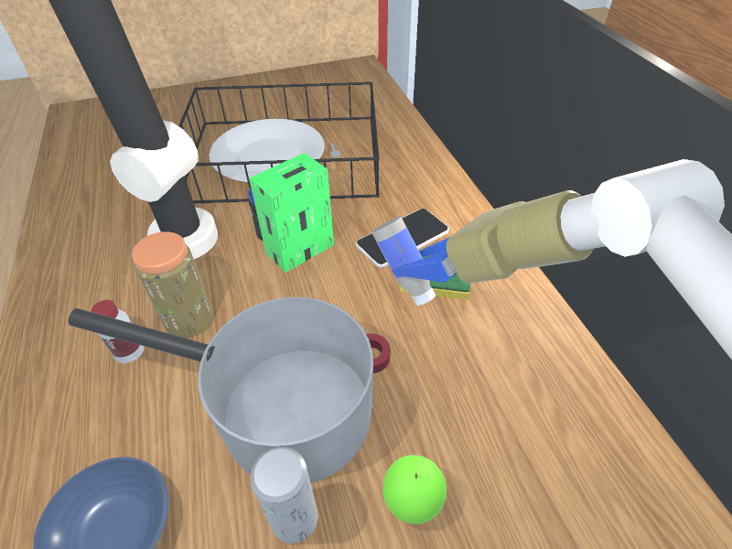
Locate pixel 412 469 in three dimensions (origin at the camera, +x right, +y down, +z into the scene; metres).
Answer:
(0.050, 0.211, 0.547)

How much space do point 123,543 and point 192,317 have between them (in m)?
0.289

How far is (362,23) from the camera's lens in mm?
1341

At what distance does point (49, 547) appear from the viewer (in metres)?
0.538

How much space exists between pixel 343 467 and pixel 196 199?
1.981 ft

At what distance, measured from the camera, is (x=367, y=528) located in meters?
0.567

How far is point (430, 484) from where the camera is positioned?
1.765ft

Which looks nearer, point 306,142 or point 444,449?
point 444,449

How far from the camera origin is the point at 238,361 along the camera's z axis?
0.674 m

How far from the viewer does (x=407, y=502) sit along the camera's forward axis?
0.531m

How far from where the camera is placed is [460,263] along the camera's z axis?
538 mm

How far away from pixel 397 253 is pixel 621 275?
0.432 metres

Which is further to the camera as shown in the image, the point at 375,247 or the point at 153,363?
the point at 375,247

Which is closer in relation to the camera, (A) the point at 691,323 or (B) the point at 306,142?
(A) the point at 691,323

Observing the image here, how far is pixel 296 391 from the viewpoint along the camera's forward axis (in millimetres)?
683

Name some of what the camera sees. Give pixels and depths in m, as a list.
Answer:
- jar (173, 283): 0.666 m
- plate (263, 145): 1.096 m
- box (294, 210): 0.772 m
- bottle (402, 255): 0.662 m

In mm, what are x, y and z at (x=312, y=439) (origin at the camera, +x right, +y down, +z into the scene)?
(-55, 170, 520)

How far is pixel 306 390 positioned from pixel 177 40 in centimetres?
98.6
